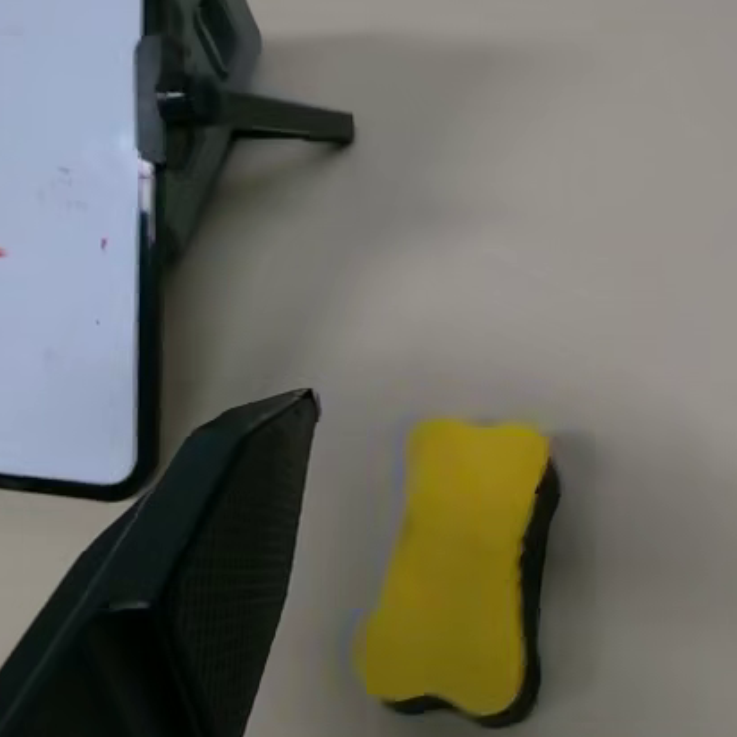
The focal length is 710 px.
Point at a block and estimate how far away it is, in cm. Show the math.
Location: (455, 560)
Edge pixels: (388, 563), (541, 579)
Apparent size = √((541 - 388)² + (579 - 563)²) = 154 px
True size ≈ 3.8 cm
Depth = focal length × true size / apparent size = 710 × 3.8 / 154 = 17.5 cm
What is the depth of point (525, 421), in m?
0.200
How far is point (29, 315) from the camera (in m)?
0.189
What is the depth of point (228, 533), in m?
0.070
